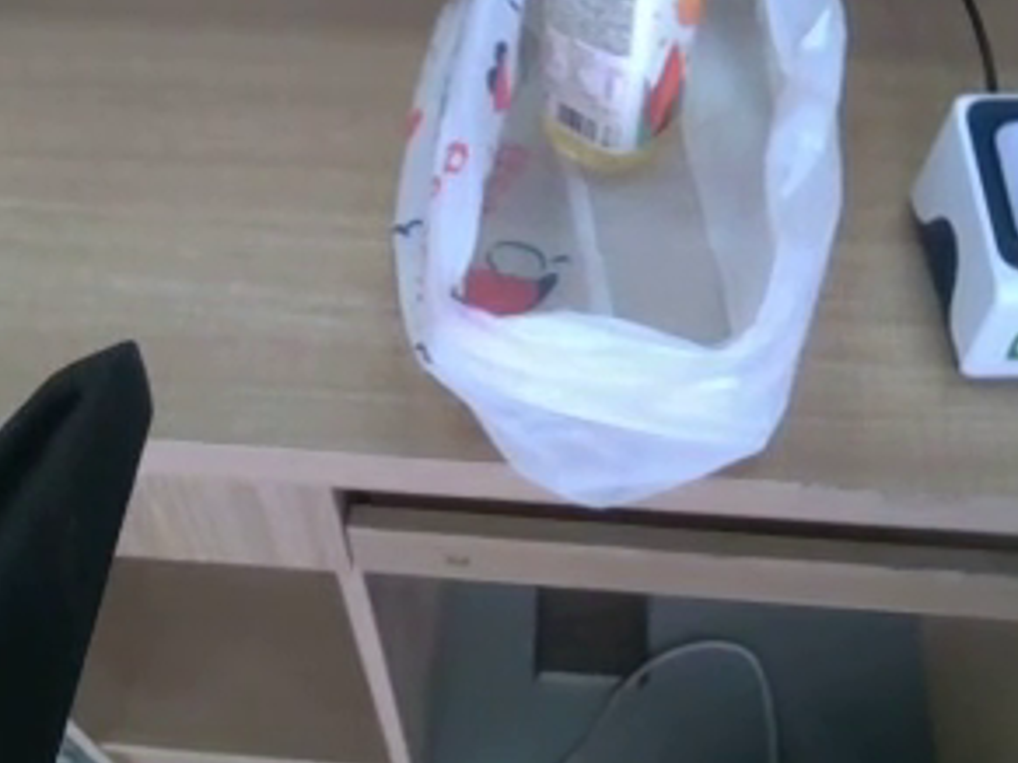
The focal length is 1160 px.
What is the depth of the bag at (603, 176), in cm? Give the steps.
Real span ≈ 18.9 cm
Edge pixels: (405, 171), (838, 182)
Span in pixels = √((838 − 405)² + (182 − 171)²) = 433 px
Distance = focal length × real span / span in pixels = 1160 × 18.9 / 433 = 50.6 cm
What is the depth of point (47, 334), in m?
0.521
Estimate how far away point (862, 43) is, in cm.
63.3
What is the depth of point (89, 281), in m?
0.538
